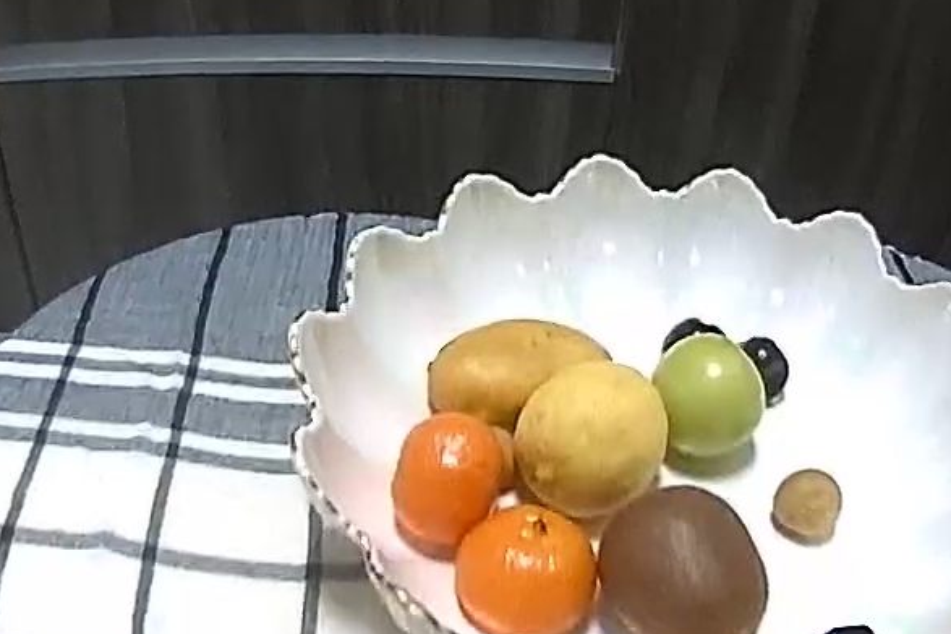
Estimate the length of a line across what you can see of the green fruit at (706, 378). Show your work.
Real size ≈ 4.9 cm
Opposite edges: (696, 336), (726, 457)
Size in the image = √((726 − 696)² + (457 − 336)²) = 125 px
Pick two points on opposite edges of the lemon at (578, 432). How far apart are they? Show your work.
Real size ≈ 5.5 cm
Opposite edges: (523, 407), (661, 470)
Size in the image = √((661 − 523)² + (470 − 407)²) = 152 px
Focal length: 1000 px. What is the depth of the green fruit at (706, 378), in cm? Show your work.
Distance from the camera = focal length × real size / size in the image = 1000 × 4.9 / 125 = 39.2 cm
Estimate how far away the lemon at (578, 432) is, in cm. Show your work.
Distance from the camera = focal length × real size / size in the image = 1000 × 5.5 / 152 = 36.2 cm
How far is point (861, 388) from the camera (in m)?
0.40
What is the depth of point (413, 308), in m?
0.41
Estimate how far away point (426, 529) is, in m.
0.34
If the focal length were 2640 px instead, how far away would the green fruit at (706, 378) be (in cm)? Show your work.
Distance from the camera = focal length × real size / size in the image = 2640 × 4.9 / 125 = 103.5 cm
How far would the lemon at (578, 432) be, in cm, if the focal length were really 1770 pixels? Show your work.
Distance from the camera = focal length × real size / size in the image = 1770 × 5.5 / 152 = 64.0 cm
